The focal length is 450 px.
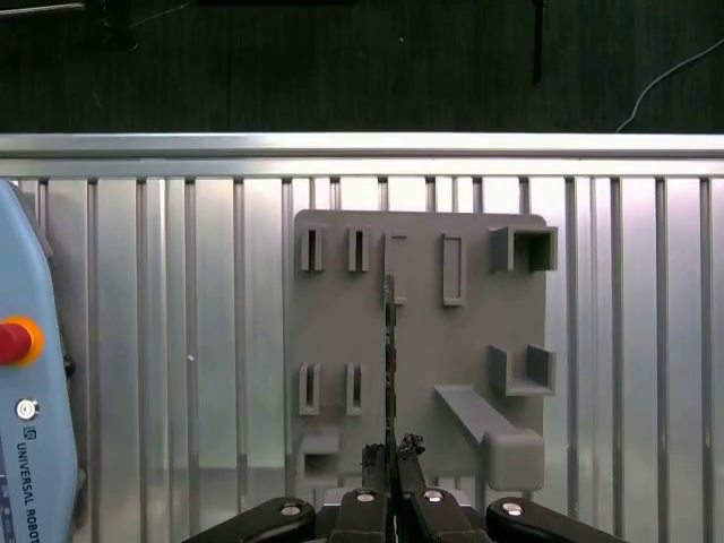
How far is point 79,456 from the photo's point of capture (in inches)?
14.18

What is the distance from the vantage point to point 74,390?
360 millimetres

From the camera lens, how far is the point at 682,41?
4.125 feet

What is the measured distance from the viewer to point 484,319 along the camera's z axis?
364 millimetres

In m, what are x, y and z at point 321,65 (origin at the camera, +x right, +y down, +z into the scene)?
(-0.105, -0.577, 1.211)

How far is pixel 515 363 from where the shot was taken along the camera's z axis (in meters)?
0.363

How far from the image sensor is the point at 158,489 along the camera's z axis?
364 millimetres

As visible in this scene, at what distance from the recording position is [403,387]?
0.364m

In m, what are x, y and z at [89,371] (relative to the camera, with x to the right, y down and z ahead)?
(-0.220, 0.076, 0.361)

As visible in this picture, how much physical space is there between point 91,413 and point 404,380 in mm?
256

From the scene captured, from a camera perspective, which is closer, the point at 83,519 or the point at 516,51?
the point at 83,519

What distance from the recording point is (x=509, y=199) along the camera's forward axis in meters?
0.373

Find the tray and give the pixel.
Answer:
(417, 372)

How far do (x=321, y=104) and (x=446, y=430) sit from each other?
1.045 meters

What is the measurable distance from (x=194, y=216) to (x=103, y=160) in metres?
0.089

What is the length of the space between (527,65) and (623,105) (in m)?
0.296

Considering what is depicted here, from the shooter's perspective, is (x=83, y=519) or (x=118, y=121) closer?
(x=83, y=519)

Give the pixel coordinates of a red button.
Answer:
[13,342]

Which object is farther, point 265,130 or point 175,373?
point 265,130
